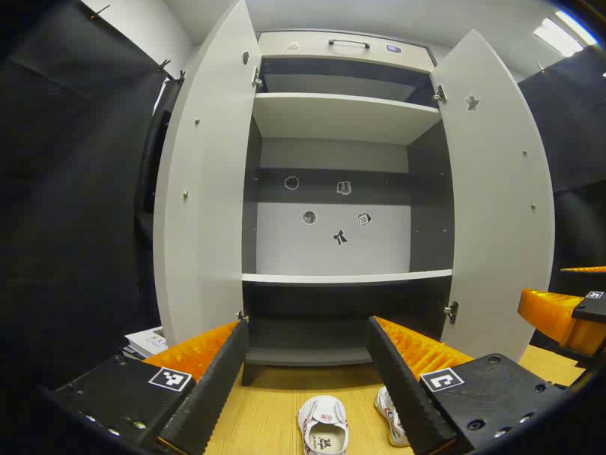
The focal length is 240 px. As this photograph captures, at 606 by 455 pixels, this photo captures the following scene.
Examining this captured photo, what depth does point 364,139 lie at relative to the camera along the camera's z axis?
2.163 ft

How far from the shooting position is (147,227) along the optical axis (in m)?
0.752

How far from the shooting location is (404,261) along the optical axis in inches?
27.15

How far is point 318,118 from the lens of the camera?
0.548 metres

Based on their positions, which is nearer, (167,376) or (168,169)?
(167,376)

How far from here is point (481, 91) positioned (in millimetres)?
278

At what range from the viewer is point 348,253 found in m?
0.692

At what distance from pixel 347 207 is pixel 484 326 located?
1.672ft

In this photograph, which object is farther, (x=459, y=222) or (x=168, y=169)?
(x=459, y=222)

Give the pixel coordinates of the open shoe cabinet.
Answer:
[347,276]

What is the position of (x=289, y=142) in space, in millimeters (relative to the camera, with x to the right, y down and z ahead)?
(-43, -290, 683)

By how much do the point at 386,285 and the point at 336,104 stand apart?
575 mm

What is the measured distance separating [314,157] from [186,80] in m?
0.521

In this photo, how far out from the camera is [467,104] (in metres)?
0.331

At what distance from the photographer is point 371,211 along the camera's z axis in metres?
0.686

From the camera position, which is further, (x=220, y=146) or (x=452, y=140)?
(x=452, y=140)

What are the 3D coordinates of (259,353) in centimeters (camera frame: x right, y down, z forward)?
(-9.4, 29.9, 43.3)

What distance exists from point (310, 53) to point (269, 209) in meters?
0.502
